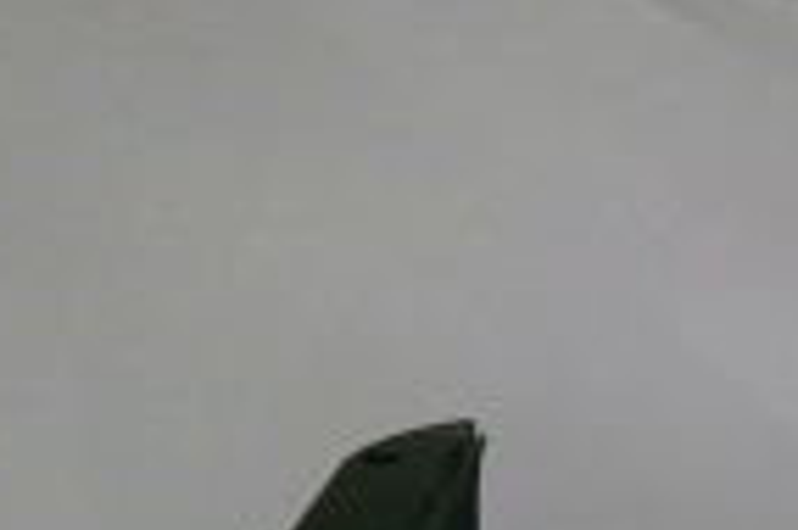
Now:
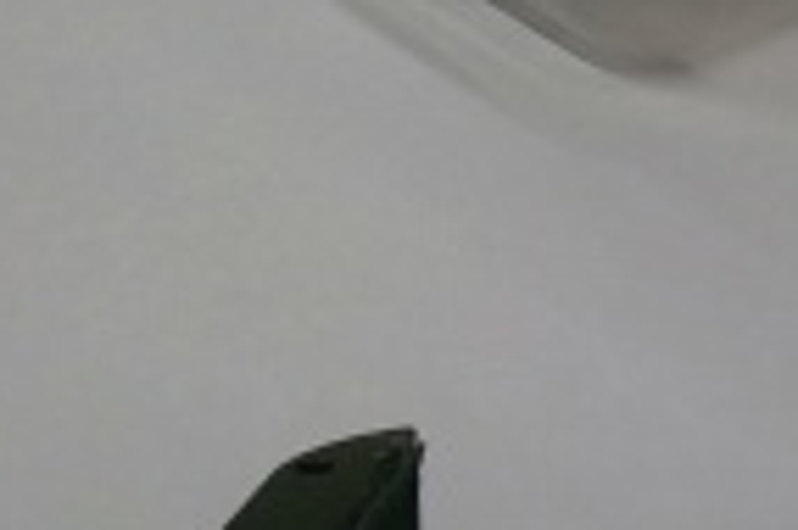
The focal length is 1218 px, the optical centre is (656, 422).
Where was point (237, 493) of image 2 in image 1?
hidden
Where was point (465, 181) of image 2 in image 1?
[678, 111]
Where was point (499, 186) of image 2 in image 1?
[713, 117]
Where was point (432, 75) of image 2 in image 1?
out of view
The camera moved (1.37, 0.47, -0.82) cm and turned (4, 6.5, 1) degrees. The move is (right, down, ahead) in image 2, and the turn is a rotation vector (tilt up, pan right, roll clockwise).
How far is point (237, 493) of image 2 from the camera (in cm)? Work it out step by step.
Same point in image 1: hidden, so can't triangulate
Estimated depth ≈ 16.7 cm
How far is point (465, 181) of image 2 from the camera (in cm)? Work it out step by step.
Same point in image 1: (678, 111)
Lens distortion: small
Without the rotation = (678, 111) rotated by (-4, -6.5, -1) degrees = (535, 200)
Shift in x = 535 - 465 = 70 px
Pixels from centre = 535 - 656 = -121 px
Depth = (focal length * move right - pixels from centre * move ahead) / shift = (1218 * 1.37 - (-121) * (-0.82)) / 70 = (1668.66 - 99.22) / 70 = 1569.44 / 70 = 22.4 cm
